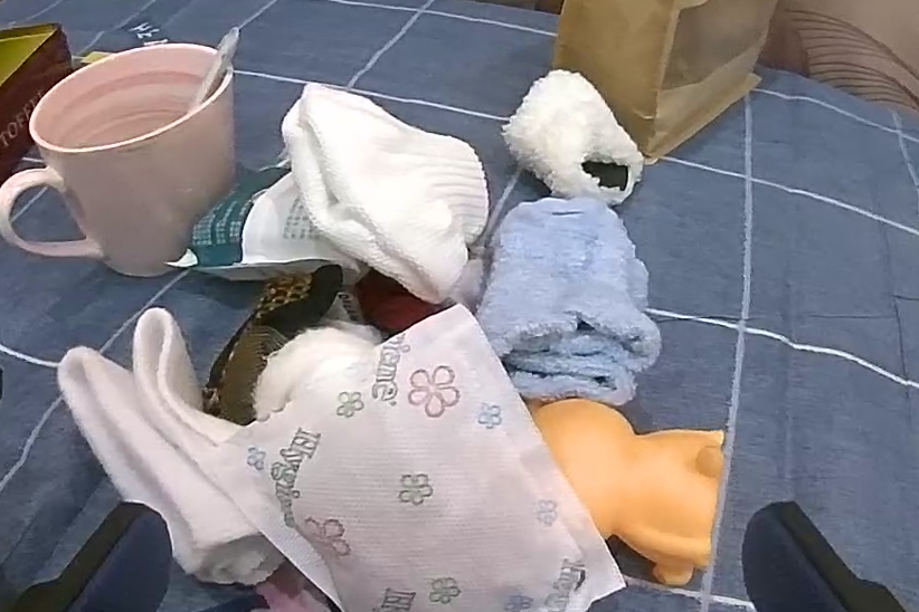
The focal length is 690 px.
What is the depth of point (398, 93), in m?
0.415
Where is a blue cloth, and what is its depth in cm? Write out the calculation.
Pixel: (562, 309)
Opposite edges: (484, 292), (645, 306)
Size in the image = sqrt((645 - 484)^2 + (306 - 292)^2) = 162 px
Physical size ≈ 5.4 cm
Depth = focal length * physical size / size in the image = 690 * 5.4 / 162 = 23.0 cm
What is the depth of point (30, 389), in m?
0.244
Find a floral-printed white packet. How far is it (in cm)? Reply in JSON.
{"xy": [407, 480], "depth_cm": 17.4}
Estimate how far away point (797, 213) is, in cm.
34.8
